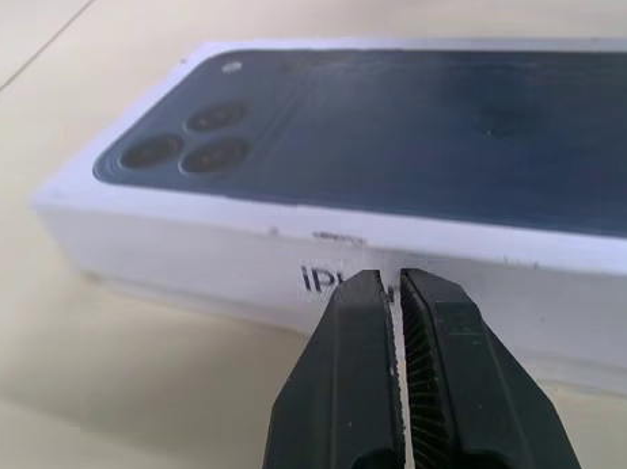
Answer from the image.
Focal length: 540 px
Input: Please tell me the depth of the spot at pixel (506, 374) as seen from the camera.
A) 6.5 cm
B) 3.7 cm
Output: A) 6.5 cm
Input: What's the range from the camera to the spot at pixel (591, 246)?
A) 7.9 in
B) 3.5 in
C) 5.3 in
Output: B) 3.5 in
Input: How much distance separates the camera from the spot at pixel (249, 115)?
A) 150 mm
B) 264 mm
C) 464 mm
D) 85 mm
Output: A) 150 mm
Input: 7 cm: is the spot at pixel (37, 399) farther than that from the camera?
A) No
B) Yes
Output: B) Yes
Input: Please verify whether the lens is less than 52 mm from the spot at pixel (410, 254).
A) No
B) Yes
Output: A) No
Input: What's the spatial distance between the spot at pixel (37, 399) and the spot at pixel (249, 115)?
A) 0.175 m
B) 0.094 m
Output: B) 0.094 m
